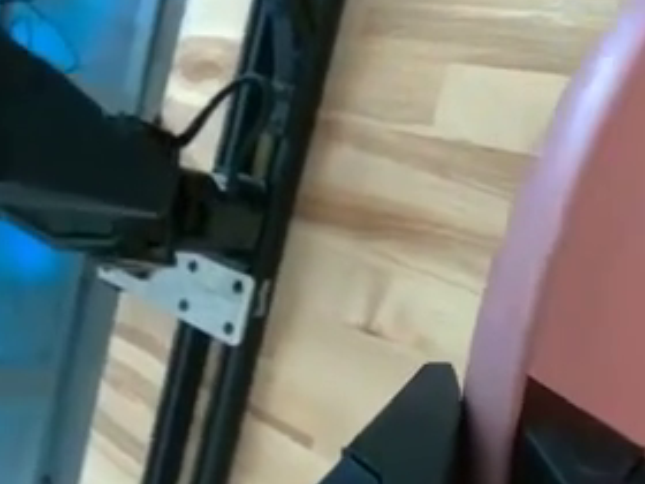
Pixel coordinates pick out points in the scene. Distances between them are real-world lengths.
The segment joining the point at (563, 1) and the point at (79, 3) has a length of 2.189 m.
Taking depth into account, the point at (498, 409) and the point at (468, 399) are 0.006 m apart.
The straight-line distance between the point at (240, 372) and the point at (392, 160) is 0.188 m.
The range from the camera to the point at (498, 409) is 0.082 m.
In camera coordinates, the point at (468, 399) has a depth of 0.088 m.
